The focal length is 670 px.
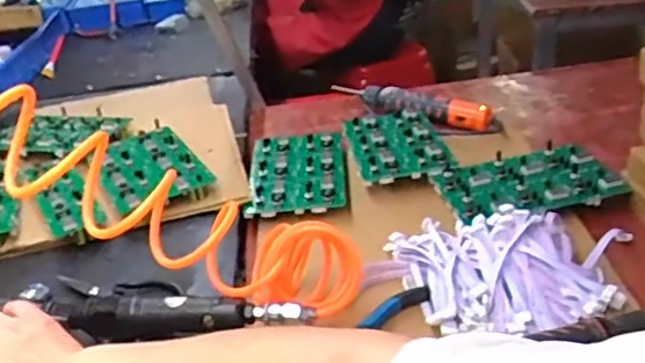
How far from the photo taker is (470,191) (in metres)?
0.87

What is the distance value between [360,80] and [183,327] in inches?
78.41

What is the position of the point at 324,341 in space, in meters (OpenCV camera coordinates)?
(0.001, 0.092, 0.383)

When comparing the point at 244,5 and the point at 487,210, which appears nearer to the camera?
the point at 487,210

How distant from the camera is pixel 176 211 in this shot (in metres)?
0.85

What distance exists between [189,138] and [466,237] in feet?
1.62

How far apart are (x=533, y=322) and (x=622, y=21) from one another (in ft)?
3.94

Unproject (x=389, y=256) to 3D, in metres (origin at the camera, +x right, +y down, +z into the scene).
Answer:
(0.078, 0.088, 0.786)

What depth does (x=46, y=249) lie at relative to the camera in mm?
816

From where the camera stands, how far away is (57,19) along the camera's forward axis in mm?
1803

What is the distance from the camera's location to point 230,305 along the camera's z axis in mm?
637

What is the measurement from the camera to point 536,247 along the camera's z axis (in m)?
0.73

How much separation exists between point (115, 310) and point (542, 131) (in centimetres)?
74.3

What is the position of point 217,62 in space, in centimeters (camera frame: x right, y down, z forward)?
(-23.0, -26.1, 146.2)

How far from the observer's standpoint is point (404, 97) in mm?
1179

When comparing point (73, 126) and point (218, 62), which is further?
point (218, 62)

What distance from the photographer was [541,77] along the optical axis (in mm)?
1336

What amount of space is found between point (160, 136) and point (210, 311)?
0.44 meters

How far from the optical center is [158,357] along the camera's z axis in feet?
1.34

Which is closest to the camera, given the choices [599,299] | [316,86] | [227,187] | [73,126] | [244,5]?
[599,299]

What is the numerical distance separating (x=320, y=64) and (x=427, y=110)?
1315 mm

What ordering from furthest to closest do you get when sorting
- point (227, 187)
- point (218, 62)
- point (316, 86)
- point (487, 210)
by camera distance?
point (316, 86) > point (218, 62) > point (227, 187) > point (487, 210)

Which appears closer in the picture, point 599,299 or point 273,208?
point 599,299
